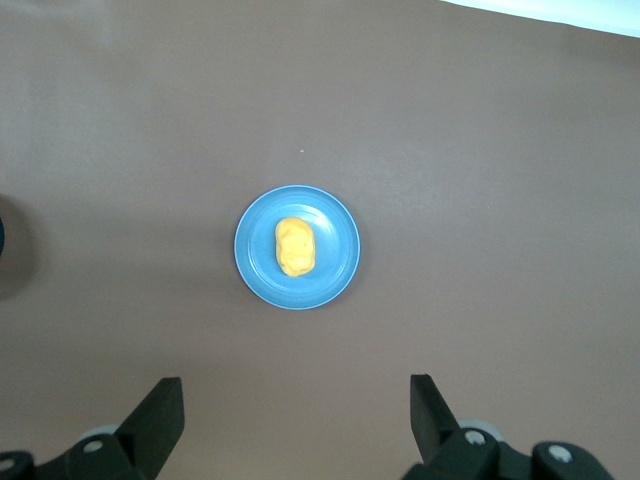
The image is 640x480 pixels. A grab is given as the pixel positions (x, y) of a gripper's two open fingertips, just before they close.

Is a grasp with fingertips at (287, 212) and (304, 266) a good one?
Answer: No

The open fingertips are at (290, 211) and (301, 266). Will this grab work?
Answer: No

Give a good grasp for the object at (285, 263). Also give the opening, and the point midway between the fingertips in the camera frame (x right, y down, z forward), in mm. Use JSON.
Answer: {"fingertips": [[271, 245], [321, 245]], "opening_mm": 79, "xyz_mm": [-42, 6, 613]}

